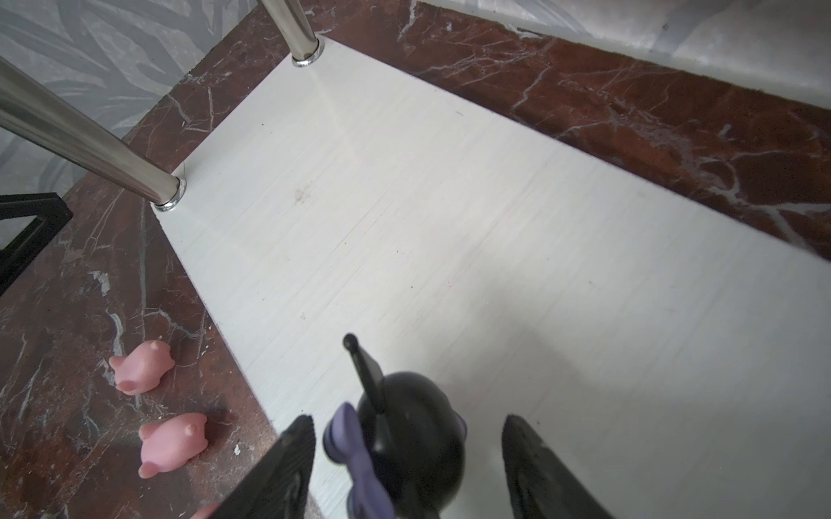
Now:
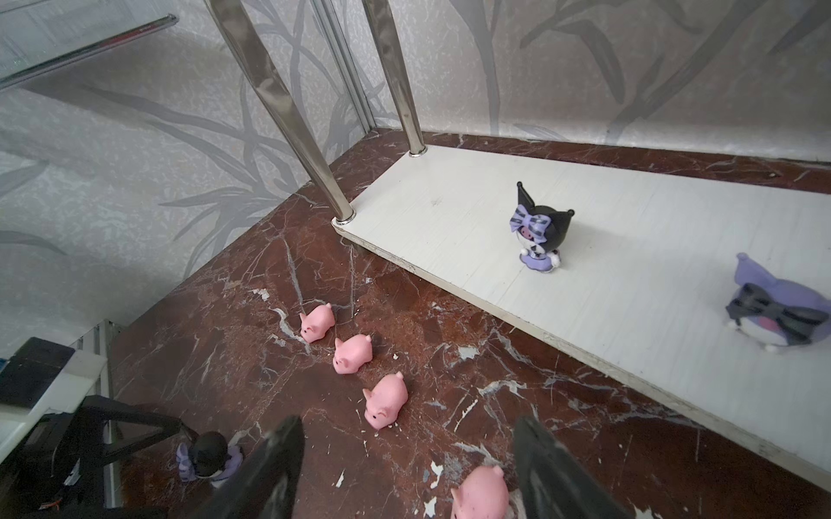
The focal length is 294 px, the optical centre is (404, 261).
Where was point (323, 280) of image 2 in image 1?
[175, 276]
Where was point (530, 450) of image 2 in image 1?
on the gripper
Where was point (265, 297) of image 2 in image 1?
[105, 290]
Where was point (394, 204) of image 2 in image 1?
[240, 182]
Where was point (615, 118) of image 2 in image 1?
[684, 2]
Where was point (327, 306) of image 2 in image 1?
[155, 345]
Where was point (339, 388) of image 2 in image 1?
[162, 483]
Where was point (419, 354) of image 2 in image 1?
hidden
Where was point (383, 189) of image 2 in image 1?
[235, 139]
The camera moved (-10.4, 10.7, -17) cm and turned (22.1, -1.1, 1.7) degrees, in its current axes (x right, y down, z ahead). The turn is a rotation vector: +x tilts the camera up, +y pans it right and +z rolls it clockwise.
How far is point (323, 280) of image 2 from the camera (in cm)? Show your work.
In image 1: (175, 276)
Lens distortion: small
With the camera's turn undone = (175, 276) rotated by (-22.1, 1.1, -1.7) degrees = (163, 405)
Parallax in x = 163 - 323 = -160 px
Pixels from centre = 163 - 404 = -241 px
Depth = (focal length × move right - pixels from centre × move ahead) / parallax = (294 × (-10.4) - (-241) × (-17)) / (-160) = (-3057.6 - 4097) / (-160) = -7154.6 / (-160) = 44.7 cm
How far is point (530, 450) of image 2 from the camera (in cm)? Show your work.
In image 1: it moves with the camera, so can't triangulate
Depth ≈ 7.9 cm
